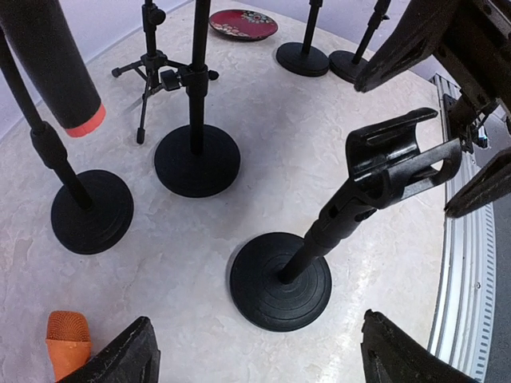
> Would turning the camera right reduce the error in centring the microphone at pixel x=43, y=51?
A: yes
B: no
B
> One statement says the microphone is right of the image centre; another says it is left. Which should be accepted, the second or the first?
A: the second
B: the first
A
